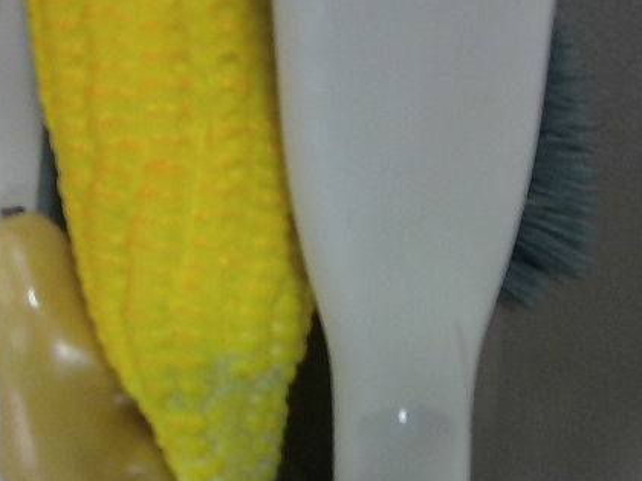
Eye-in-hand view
Q: What's the z-distance of pixel column 176, row 31 from the camera?
A: 95 millimeters
Q: Could you figure out which of pixel column 315, row 451 and pixel column 136, row 78 is farther away?
A: Pixel column 315, row 451
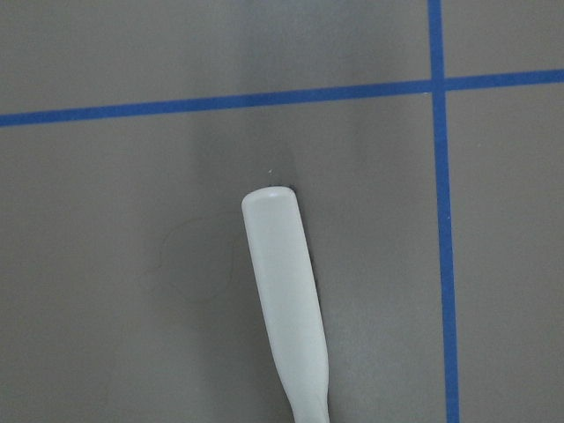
Q: What's the z-distance of pixel column 28, row 26 from the camera?
A: 334 millimeters
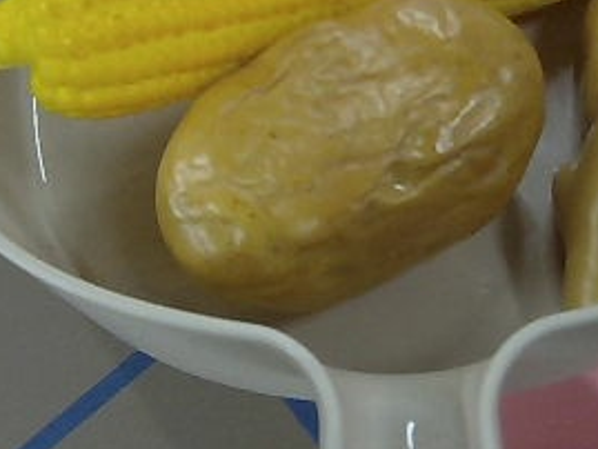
Q: What's the z-distance of pixel column 14, row 243 from the camera?
A: 202 millimeters
